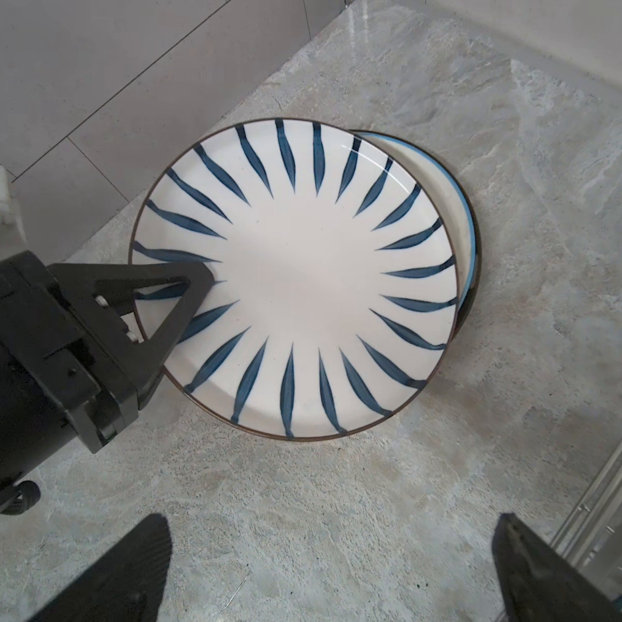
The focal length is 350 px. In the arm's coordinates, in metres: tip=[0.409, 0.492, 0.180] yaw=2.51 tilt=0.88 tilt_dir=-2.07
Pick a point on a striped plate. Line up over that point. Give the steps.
Striped plate: pixel (300, 275)
Where the gripper would land: (363, 507)
Error right in the image ≈ -0.035 m
Error up in the image ≈ 0.138 m
Image right, in the arm's axes = (cos(yaw), sin(yaw)) = (cos(2.51), sin(2.51)) = (-0.807, 0.590)
Image up, in the arm's axes = (-sin(yaw), cos(yaw)) = (-0.590, -0.807)
Move = error right × image right + error up × image up = -0.035 × (-0.807, 0.590) + 0.138 × (-0.590, -0.807) = (-0.053, -0.132) m
Goal = tip + move = (0.409, 0.492) + (-0.053, -0.132) = (0.356, 0.360) m
Distance to move = √((-0.053)² + (-0.132)²) = 0.142 m
Already lined up (within 0.02 m)? 0.142 ≥ 0.02, so no
